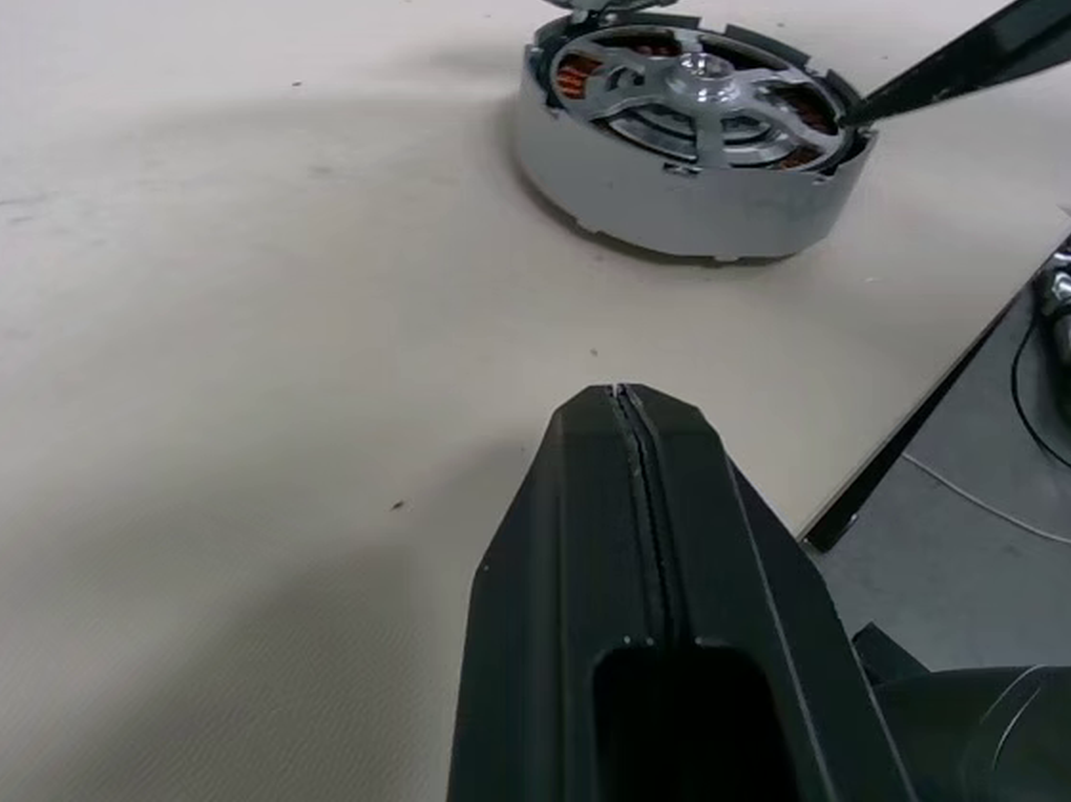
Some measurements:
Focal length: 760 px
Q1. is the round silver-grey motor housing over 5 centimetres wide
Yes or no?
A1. yes

